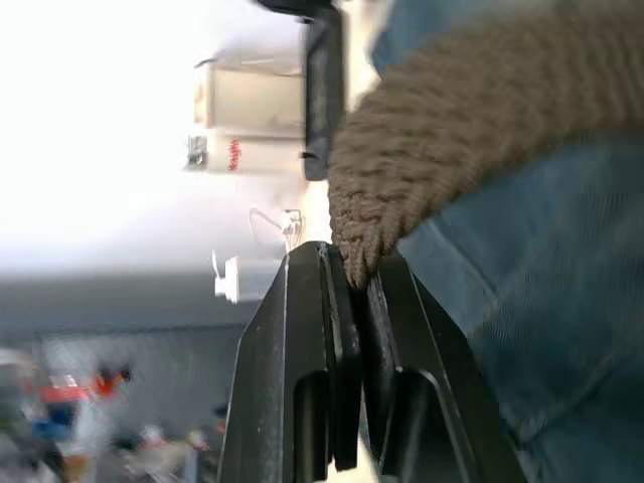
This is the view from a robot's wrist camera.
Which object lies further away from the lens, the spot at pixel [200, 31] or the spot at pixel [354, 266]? the spot at pixel [200, 31]
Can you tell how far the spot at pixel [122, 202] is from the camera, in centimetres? 81.9 centimeters
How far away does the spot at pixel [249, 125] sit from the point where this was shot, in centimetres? 59.8 centimeters
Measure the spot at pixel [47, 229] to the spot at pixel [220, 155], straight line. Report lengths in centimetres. 51.6 centimeters
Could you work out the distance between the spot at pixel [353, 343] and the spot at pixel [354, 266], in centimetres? 1.6 centimeters
